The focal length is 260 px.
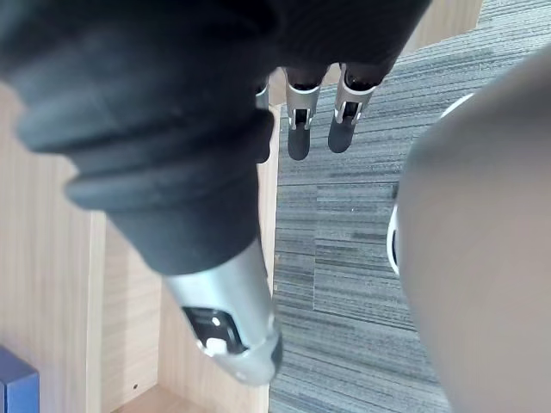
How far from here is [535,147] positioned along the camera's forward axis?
0.07 meters

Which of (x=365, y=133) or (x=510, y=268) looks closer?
(x=510, y=268)

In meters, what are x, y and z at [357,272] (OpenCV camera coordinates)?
(0.210, 0.129, 0.607)

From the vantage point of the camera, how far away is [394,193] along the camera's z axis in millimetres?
574

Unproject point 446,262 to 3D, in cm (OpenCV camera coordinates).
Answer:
(7.8, 2.0, 11.3)

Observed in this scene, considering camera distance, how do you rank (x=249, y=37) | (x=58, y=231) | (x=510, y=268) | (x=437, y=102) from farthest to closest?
(x=437, y=102), (x=58, y=231), (x=510, y=268), (x=249, y=37)

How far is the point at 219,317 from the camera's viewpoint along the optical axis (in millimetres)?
64

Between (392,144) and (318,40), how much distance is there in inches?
22.95

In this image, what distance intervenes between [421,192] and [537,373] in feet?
0.20

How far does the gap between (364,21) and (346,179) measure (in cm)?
58.2

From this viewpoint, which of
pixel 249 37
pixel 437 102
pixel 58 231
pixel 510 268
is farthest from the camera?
pixel 437 102

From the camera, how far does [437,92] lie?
53.6 cm

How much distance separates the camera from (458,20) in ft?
1.45

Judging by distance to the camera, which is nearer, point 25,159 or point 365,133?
point 25,159

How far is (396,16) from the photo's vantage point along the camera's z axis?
0.223 feet

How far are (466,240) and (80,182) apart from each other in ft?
0.41

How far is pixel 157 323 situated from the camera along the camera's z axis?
79.7 cm

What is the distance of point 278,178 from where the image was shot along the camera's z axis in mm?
711

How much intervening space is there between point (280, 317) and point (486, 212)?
67.3 centimetres

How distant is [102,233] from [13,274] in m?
0.21

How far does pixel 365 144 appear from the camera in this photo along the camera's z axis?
23.71 inches

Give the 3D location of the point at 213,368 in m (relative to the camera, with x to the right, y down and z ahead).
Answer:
(-0.146, 0.408, 0.702)

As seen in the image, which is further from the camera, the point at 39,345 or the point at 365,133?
the point at 365,133
